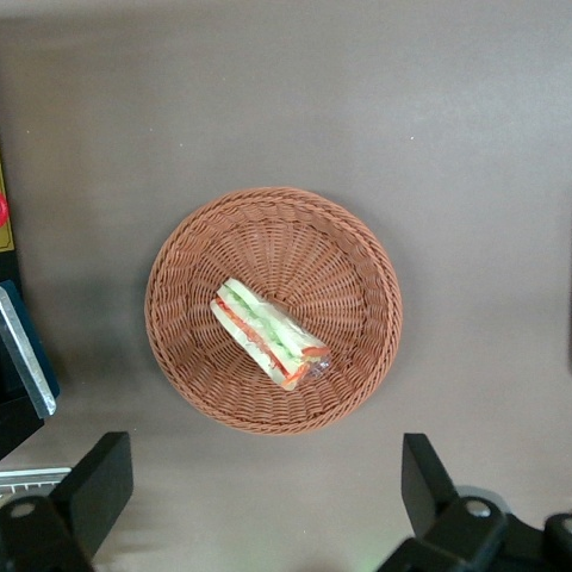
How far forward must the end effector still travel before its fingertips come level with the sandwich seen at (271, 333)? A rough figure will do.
0.32 m
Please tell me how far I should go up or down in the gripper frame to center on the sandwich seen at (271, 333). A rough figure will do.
0.05 m down
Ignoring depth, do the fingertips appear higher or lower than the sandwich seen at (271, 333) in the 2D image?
lower
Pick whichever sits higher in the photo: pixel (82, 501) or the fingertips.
the fingertips
